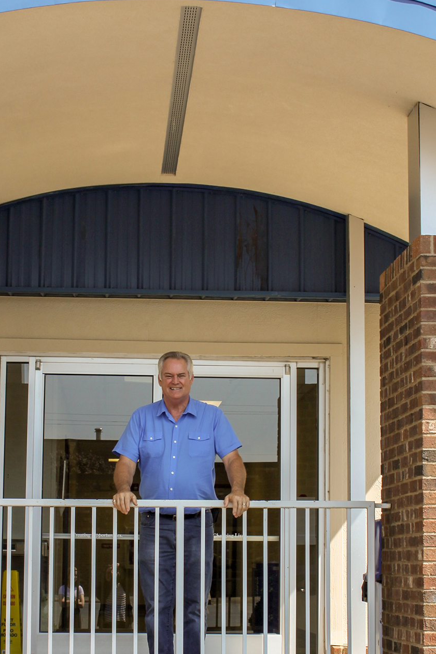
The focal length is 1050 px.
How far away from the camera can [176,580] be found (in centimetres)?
507

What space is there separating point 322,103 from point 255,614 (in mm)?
3425

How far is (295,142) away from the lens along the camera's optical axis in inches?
244

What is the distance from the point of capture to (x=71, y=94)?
5567 millimetres

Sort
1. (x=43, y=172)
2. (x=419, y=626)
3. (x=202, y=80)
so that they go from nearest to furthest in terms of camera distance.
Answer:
(x=419, y=626) → (x=202, y=80) → (x=43, y=172)

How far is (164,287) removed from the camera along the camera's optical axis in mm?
7108

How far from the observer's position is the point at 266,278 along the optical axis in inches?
284

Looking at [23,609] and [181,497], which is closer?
[181,497]

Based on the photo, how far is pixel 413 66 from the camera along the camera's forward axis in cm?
493

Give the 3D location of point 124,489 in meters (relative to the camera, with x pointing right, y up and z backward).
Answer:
(-0.47, -0.82, -5.21)

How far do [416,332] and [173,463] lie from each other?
4.65 feet

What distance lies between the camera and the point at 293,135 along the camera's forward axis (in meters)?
6.09

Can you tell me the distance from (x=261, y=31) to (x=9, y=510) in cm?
254

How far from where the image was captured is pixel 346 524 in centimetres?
724

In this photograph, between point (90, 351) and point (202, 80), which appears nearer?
point (202, 80)

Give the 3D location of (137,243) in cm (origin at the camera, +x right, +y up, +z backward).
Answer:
(-55, 57, -714)

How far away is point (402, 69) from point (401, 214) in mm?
1962

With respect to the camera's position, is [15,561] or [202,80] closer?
[202,80]

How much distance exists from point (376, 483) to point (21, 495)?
2466 millimetres

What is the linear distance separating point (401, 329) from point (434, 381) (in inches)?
17.3

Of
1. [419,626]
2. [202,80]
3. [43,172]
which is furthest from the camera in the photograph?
[43,172]

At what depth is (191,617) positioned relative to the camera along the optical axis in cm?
525

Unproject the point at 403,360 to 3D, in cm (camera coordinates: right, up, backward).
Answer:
(90, -16, -512)
